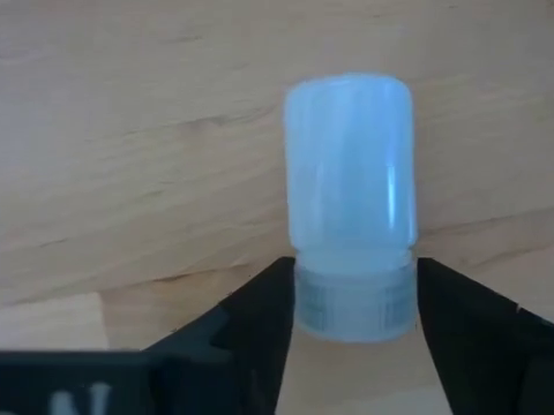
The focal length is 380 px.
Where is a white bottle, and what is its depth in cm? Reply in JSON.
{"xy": [349, 110], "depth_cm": 9.4}
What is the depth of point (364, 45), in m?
0.119
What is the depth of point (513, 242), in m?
0.118
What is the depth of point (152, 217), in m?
0.120
